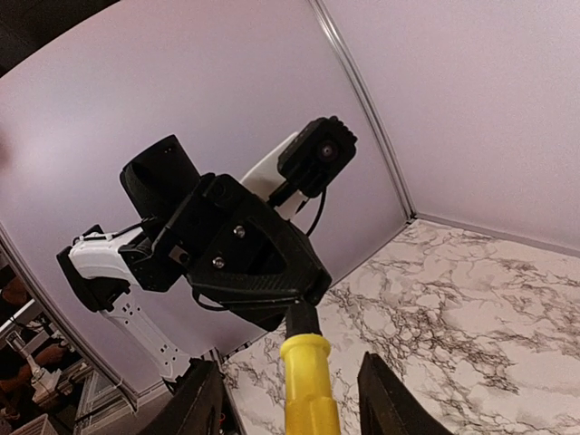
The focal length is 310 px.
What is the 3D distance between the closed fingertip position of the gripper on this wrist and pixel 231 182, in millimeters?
124

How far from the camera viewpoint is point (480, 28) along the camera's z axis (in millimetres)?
436

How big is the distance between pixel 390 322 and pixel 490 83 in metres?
0.532

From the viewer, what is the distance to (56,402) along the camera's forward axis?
0.906m

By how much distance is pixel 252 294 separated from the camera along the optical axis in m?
0.146

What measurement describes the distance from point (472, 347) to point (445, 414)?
13.3 centimetres

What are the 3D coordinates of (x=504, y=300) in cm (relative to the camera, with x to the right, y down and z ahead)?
(42.2, 16.2, 47.9)

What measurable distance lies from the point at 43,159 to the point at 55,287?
0.319 metres

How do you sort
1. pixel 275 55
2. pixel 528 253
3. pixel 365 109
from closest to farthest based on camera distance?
pixel 528 253
pixel 275 55
pixel 365 109

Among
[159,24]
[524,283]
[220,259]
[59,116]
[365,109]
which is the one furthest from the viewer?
[365,109]

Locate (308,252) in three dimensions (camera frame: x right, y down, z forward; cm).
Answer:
(1.2, 1.7, 14.4)

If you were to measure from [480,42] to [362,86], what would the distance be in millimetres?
420

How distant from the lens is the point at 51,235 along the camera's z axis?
24.23 inches

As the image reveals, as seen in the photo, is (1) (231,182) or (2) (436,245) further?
(2) (436,245)

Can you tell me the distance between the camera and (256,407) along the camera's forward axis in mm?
559

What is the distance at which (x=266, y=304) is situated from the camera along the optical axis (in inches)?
5.95

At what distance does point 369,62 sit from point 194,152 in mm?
529

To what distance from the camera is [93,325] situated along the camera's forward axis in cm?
67.7

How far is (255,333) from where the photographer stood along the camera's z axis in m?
0.810

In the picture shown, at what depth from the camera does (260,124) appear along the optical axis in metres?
0.775

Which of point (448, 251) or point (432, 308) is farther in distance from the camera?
point (448, 251)

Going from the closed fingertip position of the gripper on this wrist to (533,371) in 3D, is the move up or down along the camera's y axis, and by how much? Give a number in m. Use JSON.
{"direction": "down", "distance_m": 0.188}

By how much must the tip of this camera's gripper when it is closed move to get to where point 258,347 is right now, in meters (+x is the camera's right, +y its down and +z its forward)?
(-0.063, 0.279, 0.640)

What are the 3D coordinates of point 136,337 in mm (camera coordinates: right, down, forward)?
(-259, 216, 483)

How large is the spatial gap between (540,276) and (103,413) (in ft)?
3.884

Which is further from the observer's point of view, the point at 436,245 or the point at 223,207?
the point at 436,245

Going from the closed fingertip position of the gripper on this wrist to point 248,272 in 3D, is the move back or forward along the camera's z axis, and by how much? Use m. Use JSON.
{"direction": "forward", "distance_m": 0.088}
